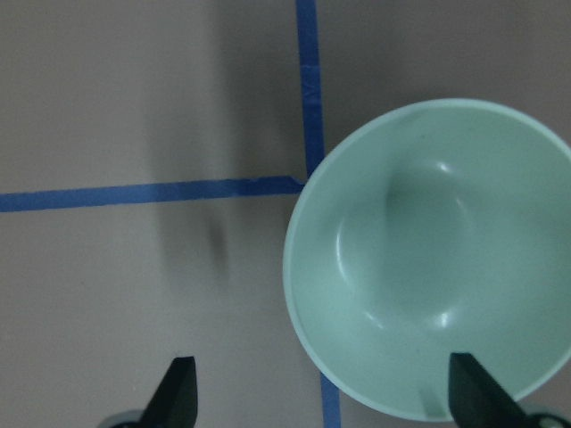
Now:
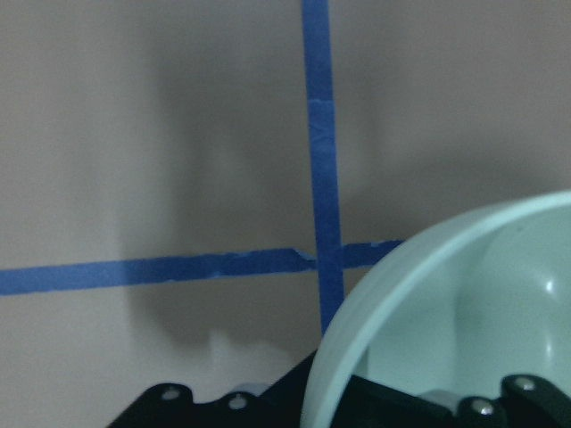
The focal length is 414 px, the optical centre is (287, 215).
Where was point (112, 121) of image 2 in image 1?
[161, 84]
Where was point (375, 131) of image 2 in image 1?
[350, 88]
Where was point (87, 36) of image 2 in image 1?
[143, 23]
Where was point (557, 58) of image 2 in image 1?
[492, 29]
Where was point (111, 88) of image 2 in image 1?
[160, 60]
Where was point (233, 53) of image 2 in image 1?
[245, 32]
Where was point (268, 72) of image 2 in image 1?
[271, 46]
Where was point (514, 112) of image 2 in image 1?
[458, 72]
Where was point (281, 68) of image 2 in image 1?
[280, 42]
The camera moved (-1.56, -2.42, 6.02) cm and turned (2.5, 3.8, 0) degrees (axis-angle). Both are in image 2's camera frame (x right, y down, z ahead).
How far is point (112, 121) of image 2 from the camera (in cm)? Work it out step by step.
Same point in image 1: (161, 84)
Lens distortion: small
Without the rotation = (161, 84) rotated by (-2.5, -3.8, 0) degrees = (132, 101)
Parallax in x = 132 - 112 = 20 px
Pixels from centre = 132 - 287 = -155 px
Depth = (focal length * move right - pixels from centre * move ahead) / parallax = (414 * (-1.56) - (-155) * 6.02) / 20 = (-645.84 - (-933.1)) / 20 = 287.26 / 20 = 14.4 cm
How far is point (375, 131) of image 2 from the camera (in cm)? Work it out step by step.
Same point in image 1: (350, 88)
Lens distortion: small
Without the rotation = (350, 88) rotated by (-2.5, -3.8, 0) degrees = (322, 108)
Parallax in x = 322 - 375 = -53 px
Pixels from centre = 322 - 287 = 35 px
Depth = (focal length * move right - pixels from centre * move ahead) / parallax = (414 * (-1.56) - 35 * 6.02) / (-53) = (-645.84 - 210.7) / (-53) = -856.54 / (-53) = 16.2 cm
